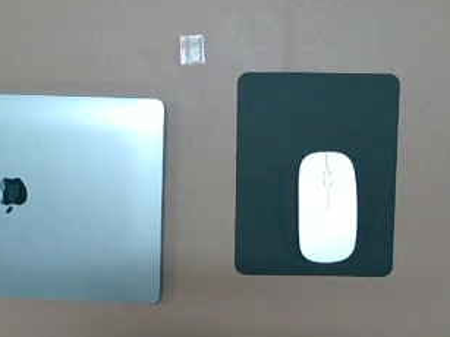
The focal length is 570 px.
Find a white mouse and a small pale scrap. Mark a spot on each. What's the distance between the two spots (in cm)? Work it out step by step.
White mouse: at (327, 172), depth ≈ 57.1 cm
Small pale scrap: at (189, 43), depth ≈ 56.7 cm
Gap across the image ≈ 18.9 cm
Depth gap = 57.1 − 56.7 = 0.4 cm
Distance = √(gap across the image² + depth gap²) = √(18.9² + 0.4²) = 18.9 cm
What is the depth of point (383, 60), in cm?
56.2
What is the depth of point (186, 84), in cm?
57.1
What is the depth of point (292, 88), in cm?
56.7
